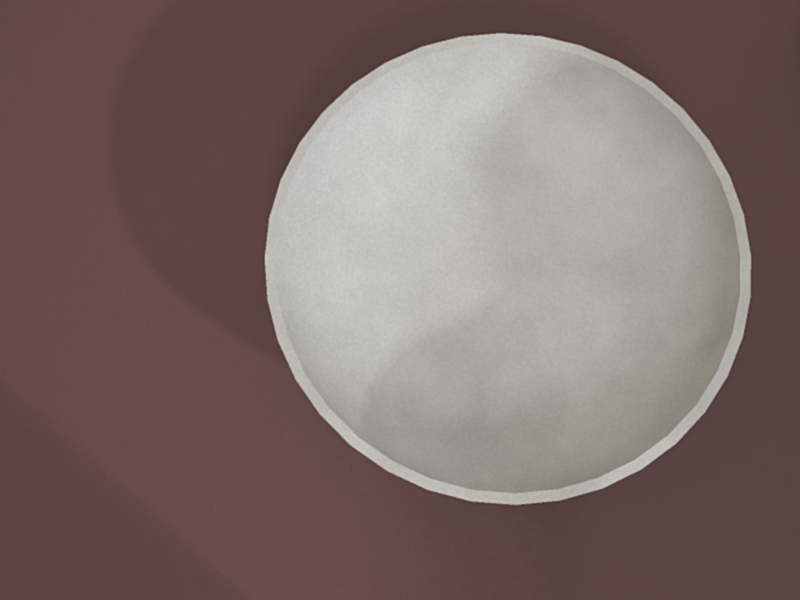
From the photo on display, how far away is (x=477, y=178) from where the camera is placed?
1.061 feet

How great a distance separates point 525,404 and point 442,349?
3.0 cm

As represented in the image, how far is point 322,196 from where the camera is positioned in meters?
0.306

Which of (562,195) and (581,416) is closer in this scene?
(581,416)

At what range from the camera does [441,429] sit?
29.9 cm

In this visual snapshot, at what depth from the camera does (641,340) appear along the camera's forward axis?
0.307 m

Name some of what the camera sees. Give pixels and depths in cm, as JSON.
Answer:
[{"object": "bowl", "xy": [508, 269], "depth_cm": 31.7}]

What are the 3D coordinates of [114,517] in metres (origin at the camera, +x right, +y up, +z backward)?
(-0.086, -0.066, -0.305)

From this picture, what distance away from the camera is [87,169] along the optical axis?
0.328 metres

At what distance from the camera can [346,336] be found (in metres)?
0.305

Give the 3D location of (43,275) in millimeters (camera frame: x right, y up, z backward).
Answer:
(-113, 8, -321)

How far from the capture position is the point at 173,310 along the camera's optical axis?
31.8cm

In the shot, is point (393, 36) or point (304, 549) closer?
point (304, 549)

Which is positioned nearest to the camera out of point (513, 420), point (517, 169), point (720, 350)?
point (720, 350)

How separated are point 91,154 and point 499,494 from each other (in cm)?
17.2

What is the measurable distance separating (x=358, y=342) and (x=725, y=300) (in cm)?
10.8

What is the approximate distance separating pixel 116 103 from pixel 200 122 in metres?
0.029

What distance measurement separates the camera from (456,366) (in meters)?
0.310
